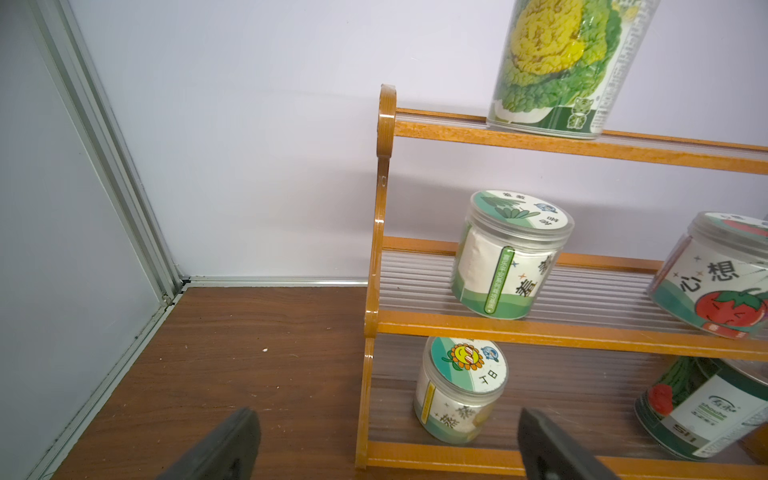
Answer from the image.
How far off are the gripper fingertips from the sunflower jar at (462, 394)? Answer: 18.1 cm
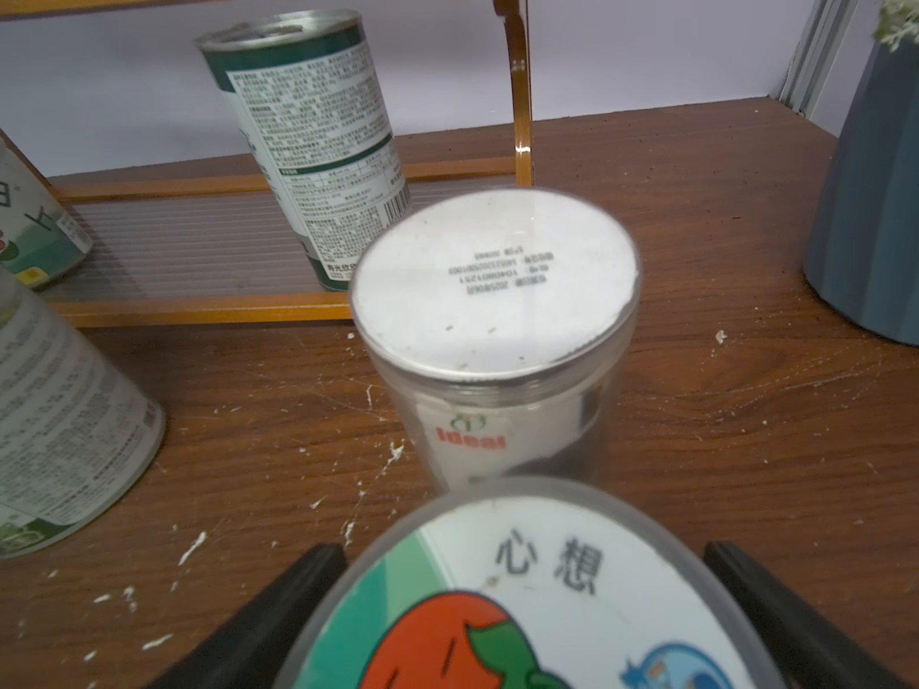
How far off are the gripper fingertips from the tomato-lid jar at (536, 609)? Answer: 2.9 cm
